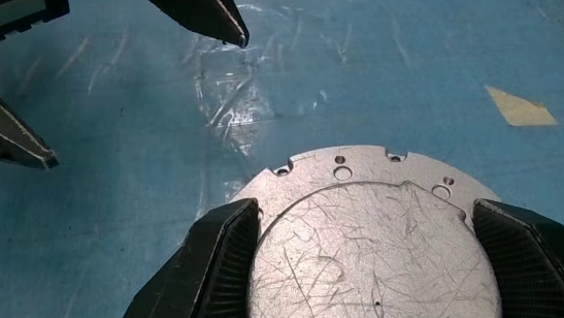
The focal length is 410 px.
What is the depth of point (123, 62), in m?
0.198
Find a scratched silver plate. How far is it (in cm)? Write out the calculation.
Location: (375, 301)
Endpoints: (252, 283), (494, 279)
Span in the image = √((494 - 252)² + (283 - 279)²) = 242 px
True span ≈ 5.1 cm
Distance from the camera = focal length · true span / span in the image = 410 · 5.1 / 242 = 8.6 cm
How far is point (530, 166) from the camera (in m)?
0.178
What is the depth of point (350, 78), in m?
0.203
